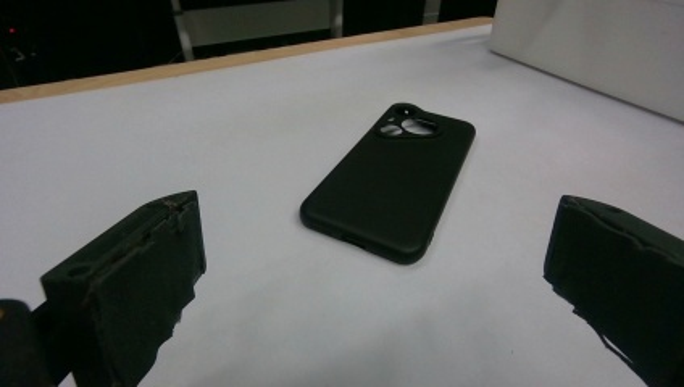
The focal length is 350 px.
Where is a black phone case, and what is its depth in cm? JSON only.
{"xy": [376, 203], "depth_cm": 20.9}
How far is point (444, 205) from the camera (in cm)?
21.5
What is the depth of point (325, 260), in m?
0.188
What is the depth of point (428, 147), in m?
0.257
